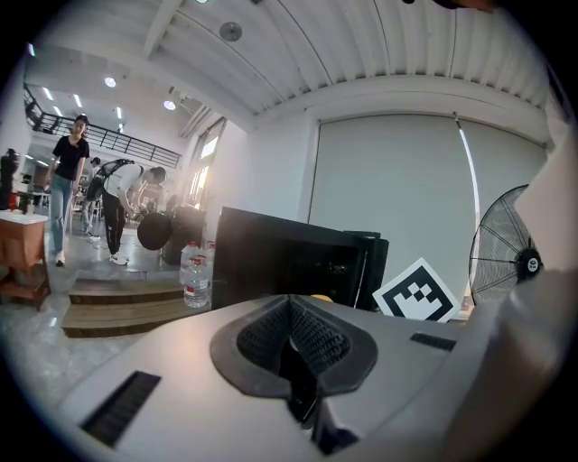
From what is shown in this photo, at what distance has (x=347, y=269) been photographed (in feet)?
1.282

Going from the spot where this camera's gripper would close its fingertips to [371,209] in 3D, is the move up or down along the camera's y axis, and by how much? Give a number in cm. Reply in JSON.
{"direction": "up", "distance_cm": 26.5}

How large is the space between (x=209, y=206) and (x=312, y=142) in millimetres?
2467

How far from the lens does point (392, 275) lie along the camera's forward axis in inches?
45.50

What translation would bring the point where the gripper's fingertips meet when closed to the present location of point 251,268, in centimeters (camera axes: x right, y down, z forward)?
(-16.6, 10.8, 43.5)

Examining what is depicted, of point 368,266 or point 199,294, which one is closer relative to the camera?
point 368,266

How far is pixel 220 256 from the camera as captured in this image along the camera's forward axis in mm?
201

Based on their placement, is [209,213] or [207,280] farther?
[209,213]

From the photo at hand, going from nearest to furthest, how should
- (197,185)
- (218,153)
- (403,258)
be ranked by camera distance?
(403,258) < (218,153) < (197,185)

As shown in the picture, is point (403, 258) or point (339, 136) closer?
point (403, 258)

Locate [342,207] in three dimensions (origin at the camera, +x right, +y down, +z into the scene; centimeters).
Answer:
(60.5, -24.8, 150.0)

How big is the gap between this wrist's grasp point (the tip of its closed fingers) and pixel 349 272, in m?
0.333

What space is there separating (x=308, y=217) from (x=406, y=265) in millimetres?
1219

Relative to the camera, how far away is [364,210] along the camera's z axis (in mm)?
1368

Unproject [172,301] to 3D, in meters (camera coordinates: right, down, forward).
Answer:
(-1.362, 0.838, 1.190)

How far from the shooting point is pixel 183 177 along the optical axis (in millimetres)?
5020

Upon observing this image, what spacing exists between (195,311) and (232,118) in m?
2.902

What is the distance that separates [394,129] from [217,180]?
325.5cm

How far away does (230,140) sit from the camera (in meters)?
2.685

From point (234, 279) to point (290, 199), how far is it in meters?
1.457

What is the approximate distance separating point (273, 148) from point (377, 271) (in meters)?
2.097

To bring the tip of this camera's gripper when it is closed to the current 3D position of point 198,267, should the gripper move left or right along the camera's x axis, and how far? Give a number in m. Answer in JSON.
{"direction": "left", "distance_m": 1.029}

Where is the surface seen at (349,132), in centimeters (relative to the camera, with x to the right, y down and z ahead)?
(78.1, -128.8, 150.4)

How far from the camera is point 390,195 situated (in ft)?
4.028

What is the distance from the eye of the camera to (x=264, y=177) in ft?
6.217

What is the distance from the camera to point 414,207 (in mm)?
1091

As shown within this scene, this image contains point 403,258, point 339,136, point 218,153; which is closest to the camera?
point 403,258
